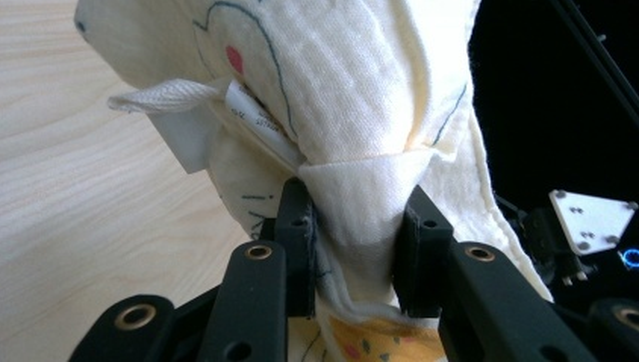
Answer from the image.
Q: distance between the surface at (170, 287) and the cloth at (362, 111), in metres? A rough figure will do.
0.19 metres
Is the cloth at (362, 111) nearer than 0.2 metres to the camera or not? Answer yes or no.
yes
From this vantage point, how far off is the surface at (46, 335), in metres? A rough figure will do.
0.16 metres
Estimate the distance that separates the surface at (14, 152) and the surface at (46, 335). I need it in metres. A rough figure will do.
0.11 metres
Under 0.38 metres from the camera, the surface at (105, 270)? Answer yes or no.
yes
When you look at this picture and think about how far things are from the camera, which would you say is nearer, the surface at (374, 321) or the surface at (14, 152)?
the surface at (374, 321)
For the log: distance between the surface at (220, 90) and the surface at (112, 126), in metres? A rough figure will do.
0.18 metres
